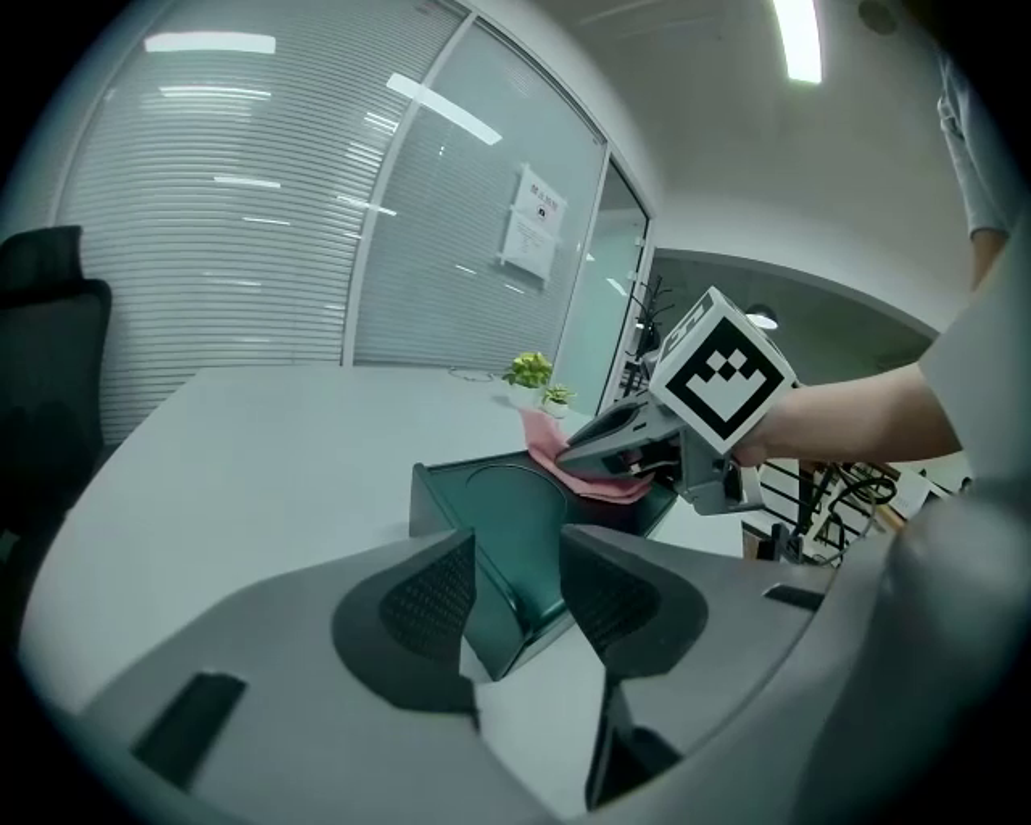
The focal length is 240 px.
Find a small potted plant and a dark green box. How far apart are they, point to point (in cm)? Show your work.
Small potted plant: pixel (527, 376), depth ≈ 61.6 cm
Dark green box: pixel (517, 508), depth ≈ 17.2 cm
Gap in the image plane ≈ 16.3 cm
Depth gap = 61.6 − 17.2 = 44.4 cm
Distance = √(gap in the image plane² + depth gap²) = √(16.3² + 44.4²) = 47.3 cm
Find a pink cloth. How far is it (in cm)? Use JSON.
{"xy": [545, 439], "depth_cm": 24.1}
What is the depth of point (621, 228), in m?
1.528
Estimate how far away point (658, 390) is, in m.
0.131
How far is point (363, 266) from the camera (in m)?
0.604
